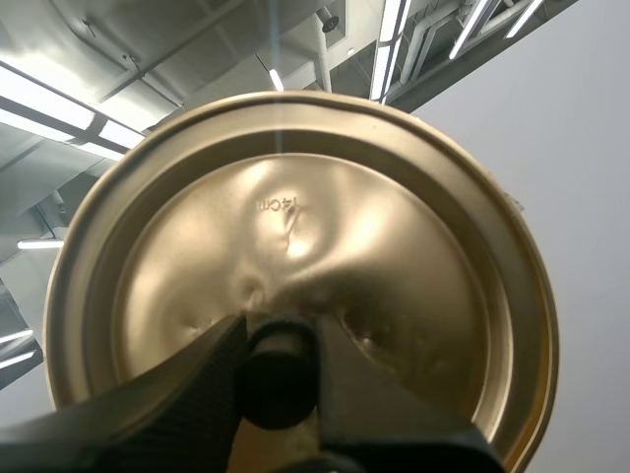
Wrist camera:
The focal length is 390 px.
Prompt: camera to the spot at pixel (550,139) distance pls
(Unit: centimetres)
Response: 38.5 cm

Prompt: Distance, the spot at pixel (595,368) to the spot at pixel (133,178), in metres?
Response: 0.431 m

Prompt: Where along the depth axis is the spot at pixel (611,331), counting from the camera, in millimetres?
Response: 366 mm

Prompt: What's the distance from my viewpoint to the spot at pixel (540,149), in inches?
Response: 15.1 in

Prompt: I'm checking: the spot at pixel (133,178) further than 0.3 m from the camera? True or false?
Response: false

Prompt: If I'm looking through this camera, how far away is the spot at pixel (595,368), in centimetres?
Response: 36.7 cm

